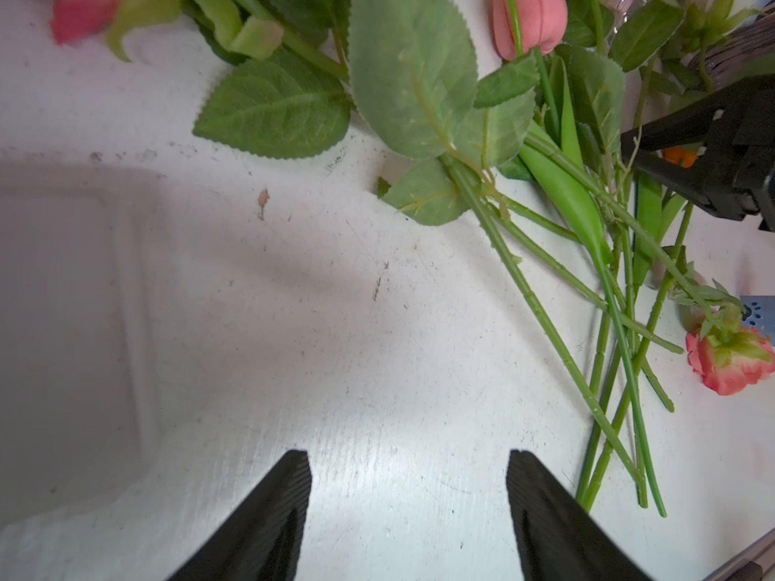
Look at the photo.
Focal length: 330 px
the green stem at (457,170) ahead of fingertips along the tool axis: 3.0 inches
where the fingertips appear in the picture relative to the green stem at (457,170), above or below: below
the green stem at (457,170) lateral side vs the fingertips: right
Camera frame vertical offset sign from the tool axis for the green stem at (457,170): up
